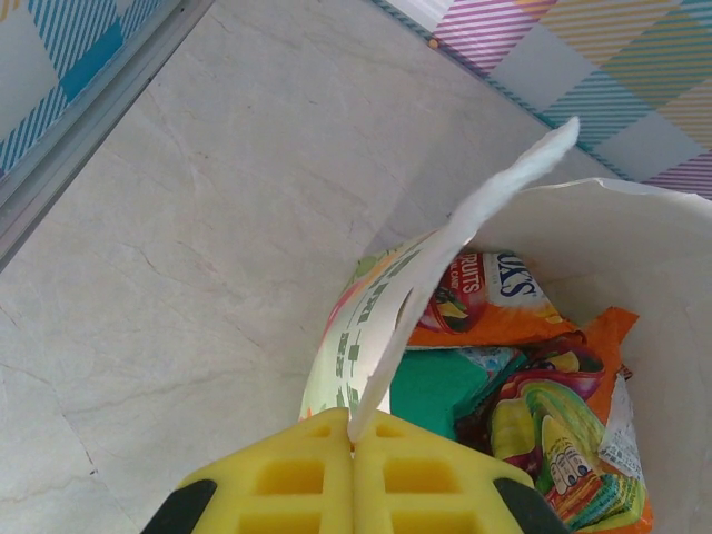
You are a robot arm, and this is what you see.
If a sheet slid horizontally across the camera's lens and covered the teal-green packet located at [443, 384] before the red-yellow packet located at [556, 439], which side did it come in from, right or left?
left
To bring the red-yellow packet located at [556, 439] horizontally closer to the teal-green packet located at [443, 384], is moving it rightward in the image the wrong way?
yes
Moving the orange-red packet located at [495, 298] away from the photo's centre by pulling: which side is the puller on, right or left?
right
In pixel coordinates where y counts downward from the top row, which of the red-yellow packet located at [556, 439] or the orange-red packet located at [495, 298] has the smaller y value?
the orange-red packet
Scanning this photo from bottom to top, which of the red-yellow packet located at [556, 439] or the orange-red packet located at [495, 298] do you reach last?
the orange-red packet
